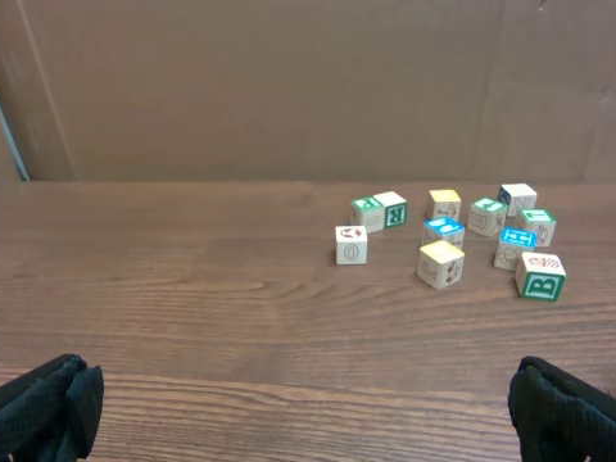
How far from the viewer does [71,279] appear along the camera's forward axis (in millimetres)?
426

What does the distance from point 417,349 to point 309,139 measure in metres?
0.378

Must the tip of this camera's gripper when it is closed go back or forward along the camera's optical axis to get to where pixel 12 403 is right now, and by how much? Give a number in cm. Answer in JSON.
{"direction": "back", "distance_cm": 2.4}

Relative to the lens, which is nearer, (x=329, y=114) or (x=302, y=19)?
(x=302, y=19)

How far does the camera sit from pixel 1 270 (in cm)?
44.5

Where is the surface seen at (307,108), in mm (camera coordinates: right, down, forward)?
(-2, -175, 595)

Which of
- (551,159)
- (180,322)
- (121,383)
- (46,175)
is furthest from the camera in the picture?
(46,175)

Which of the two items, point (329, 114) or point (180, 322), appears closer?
point (180, 322)

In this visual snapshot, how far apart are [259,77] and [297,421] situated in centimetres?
46.3

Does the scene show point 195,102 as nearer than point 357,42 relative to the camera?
No

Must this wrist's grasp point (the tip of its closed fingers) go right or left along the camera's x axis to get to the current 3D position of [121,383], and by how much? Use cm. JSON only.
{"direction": "left", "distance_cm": 13.6}

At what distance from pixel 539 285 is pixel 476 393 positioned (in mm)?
132

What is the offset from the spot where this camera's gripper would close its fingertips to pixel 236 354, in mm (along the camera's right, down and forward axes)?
(-52, 64, 233)

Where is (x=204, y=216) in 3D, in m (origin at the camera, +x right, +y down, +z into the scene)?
(-0.135, -0.019, 0.540)

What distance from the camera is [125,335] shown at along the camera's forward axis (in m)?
0.350

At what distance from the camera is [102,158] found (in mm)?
686

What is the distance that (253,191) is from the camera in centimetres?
60.6

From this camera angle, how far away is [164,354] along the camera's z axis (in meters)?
0.330

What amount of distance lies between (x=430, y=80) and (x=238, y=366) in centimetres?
44.0

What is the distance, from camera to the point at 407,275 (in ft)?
1.362

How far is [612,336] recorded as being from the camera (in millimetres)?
334

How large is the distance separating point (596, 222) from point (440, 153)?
207 mm

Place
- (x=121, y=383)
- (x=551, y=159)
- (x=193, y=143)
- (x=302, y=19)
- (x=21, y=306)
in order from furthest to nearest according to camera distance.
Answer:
(x=193, y=143) → (x=551, y=159) → (x=302, y=19) → (x=21, y=306) → (x=121, y=383)

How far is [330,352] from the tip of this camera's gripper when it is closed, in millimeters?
243

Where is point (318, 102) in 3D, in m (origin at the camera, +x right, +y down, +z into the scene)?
(0.015, -0.182, 0.589)

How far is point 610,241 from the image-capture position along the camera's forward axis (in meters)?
0.454

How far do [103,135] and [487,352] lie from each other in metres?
0.632
